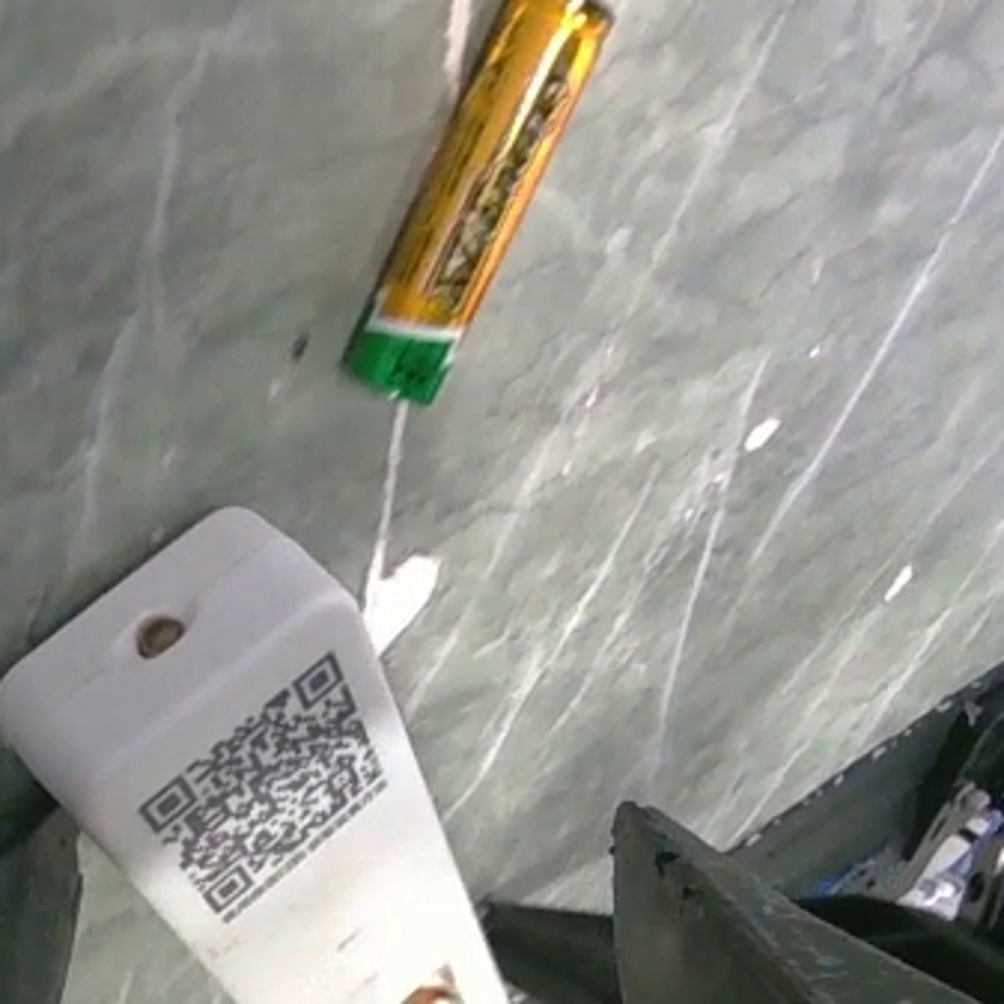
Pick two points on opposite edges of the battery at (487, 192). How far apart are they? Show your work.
Actual size ~ 1.0 cm
Endpoints: (429, 166), (524, 209)
Size in the image = sqrt((524 - 429)**2 + (209 - 166)**2) = 104 px
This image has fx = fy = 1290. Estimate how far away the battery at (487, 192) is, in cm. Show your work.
Depth = focal length * actual size / size in the image = 1290 * 1.0 / 104 = 12.4 cm
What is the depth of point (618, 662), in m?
0.227
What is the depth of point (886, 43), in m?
0.174
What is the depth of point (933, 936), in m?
0.222
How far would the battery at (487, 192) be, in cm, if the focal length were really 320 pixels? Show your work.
Depth = focal length * actual size / size in the image = 320 * 1.0 / 104 = 3.1 cm
